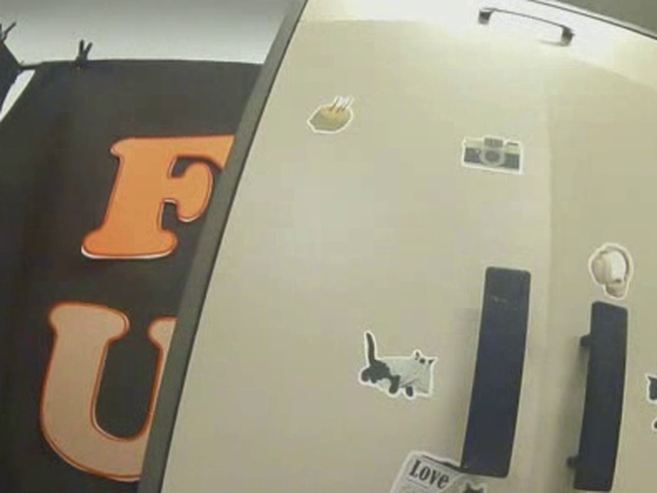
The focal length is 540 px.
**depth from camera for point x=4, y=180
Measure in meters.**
I'd estimate 0.912 m.

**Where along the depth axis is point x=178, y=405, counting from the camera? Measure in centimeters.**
Close to 37.1 cm.

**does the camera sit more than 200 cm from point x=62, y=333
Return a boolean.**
false

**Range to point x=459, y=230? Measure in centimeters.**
Around 41.9 cm.

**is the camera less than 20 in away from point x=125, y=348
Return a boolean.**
false

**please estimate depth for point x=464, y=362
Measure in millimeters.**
The depth is 371 mm.

